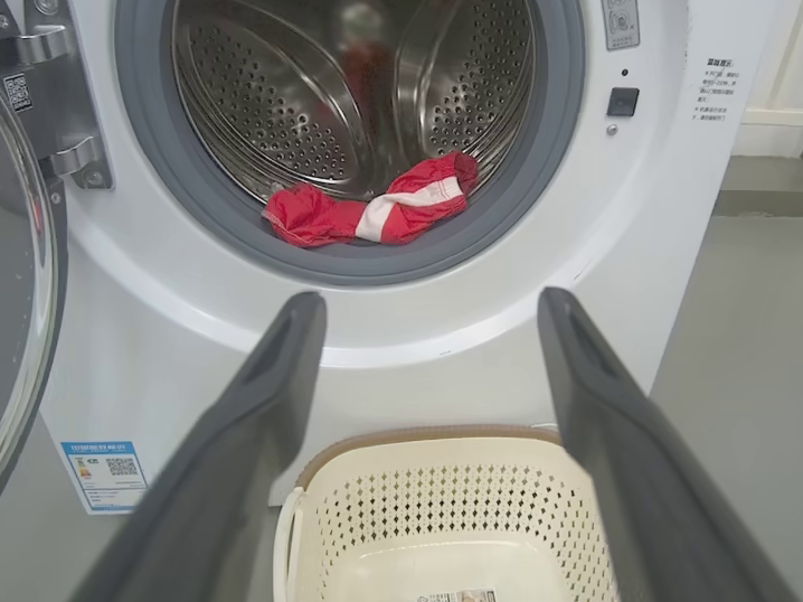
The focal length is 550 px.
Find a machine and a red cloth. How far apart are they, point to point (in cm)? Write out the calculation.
Machine: at (133, 26), depth ≈ 36.3 cm
Red cloth: at (312, 219), depth ≈ 50.1 cm
Gap across the image ≈ 15.4 cm
Depth gap = 50.1 - 36.3 = 13.8 cm
Straight-line distance = sqrt(gap across the image^2 + depth gap^2) = sqrt(15.4^2 + 13.8^2) = 20.7 cm
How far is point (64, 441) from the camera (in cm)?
51.9
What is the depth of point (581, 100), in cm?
42.9
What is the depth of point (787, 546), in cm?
61.0
